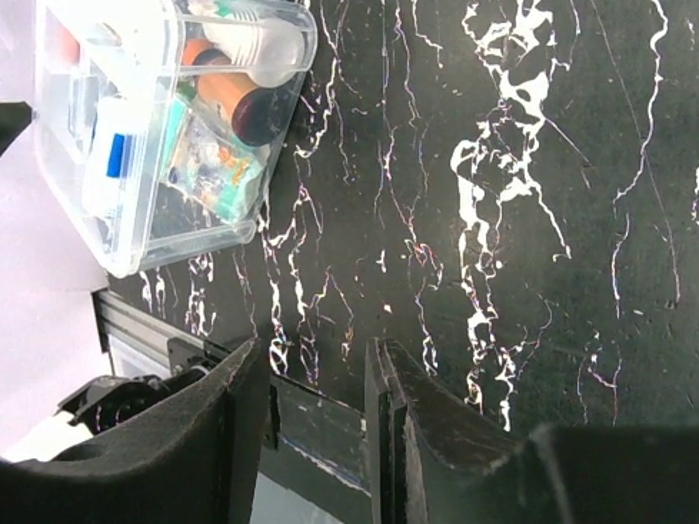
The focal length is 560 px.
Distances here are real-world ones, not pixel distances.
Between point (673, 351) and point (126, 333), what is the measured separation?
2.225 feet

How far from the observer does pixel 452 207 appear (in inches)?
13.54

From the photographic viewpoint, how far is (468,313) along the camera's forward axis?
1.154ft

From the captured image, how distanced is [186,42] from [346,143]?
12.5cm

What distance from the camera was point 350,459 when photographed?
1.551ft

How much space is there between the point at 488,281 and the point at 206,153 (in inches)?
8.39

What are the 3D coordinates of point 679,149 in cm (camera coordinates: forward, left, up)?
(25.1, -14.7, 5.0)

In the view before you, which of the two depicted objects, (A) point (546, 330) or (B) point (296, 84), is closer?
(A) point (546, 330)

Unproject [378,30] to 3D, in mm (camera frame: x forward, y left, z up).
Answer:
(355, -18, 144)

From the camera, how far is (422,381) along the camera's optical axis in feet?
0.348

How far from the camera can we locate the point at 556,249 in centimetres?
30.2

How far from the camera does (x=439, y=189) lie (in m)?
0.348

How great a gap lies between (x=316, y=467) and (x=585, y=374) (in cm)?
28.8

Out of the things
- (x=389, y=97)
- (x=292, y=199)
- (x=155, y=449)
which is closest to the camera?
(x=155, y=449)

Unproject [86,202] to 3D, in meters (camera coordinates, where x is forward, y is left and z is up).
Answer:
(0.419, 0.196, 0.045)

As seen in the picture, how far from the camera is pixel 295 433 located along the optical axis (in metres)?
0.527

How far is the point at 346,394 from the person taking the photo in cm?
45.6

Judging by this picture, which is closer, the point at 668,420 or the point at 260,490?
the point at 668,420

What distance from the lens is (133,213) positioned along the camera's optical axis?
1.246 ft

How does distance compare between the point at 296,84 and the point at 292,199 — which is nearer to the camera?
the point at 296,84

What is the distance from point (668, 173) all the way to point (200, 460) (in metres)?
0.256

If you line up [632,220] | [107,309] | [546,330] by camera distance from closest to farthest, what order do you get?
[632,220] → [546,330] → [107,309]

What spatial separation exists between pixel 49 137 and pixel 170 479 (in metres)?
0.465
